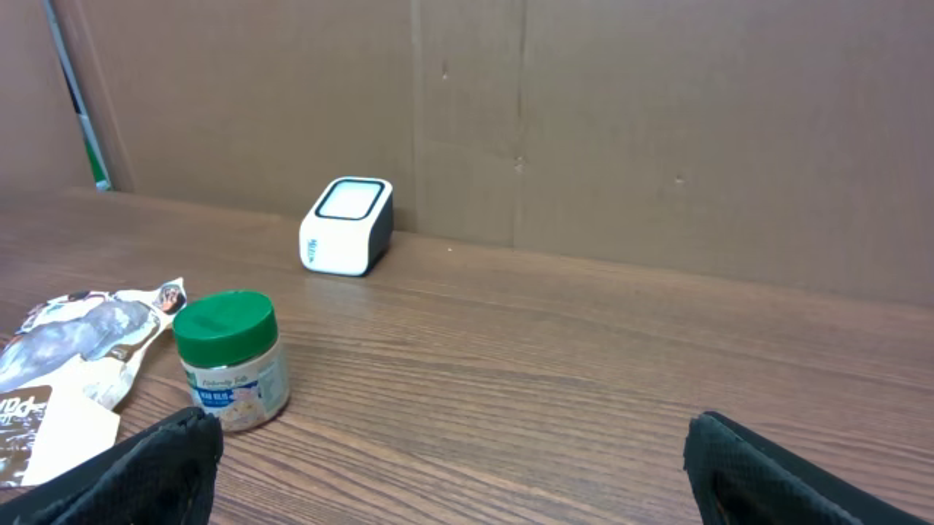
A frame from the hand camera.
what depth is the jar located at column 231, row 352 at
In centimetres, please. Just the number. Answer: 31.0
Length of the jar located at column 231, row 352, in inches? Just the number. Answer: 3.9
